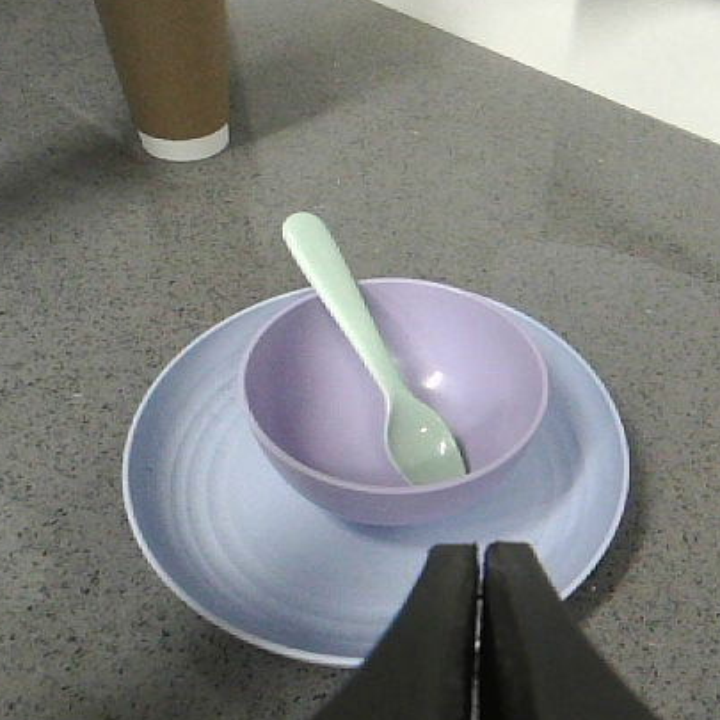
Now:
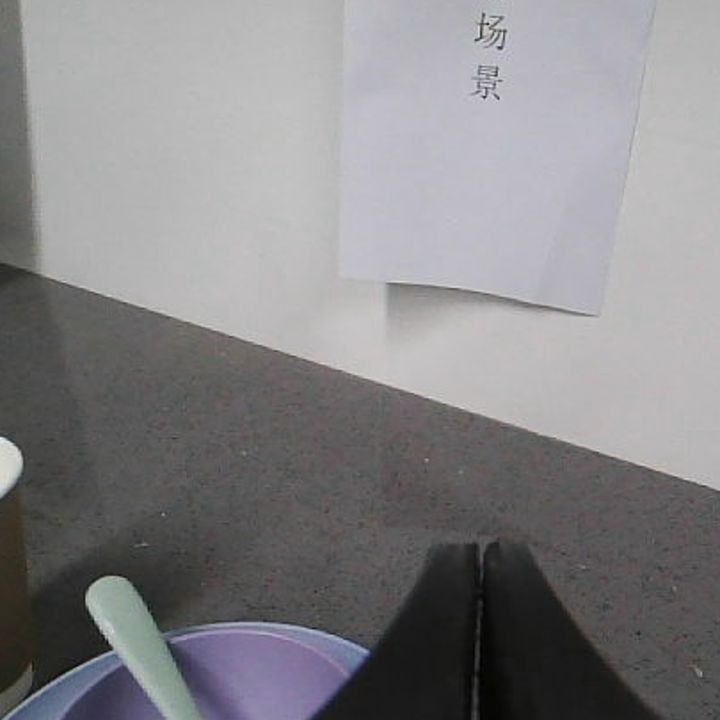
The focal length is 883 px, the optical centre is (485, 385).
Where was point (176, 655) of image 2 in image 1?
[364, 295]
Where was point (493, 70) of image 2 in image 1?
out of view
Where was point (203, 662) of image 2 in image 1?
[387, 307]
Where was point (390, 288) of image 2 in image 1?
out of view
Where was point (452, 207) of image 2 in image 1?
out of view
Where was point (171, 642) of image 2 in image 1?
[359, 283]
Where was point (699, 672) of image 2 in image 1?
out of view
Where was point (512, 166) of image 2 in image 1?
out of view
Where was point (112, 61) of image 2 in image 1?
out of view
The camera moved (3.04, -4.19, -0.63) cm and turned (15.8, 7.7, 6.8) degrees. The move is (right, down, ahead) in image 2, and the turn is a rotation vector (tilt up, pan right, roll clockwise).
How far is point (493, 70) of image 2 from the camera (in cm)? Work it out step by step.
In image 1: out of view, so can't triangulate
Depth by eye ≈ 59.6 cm
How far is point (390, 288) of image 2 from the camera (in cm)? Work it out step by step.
In image 1: out of view, so can't triangulate
Depth by eye ≈ 73.1 cm
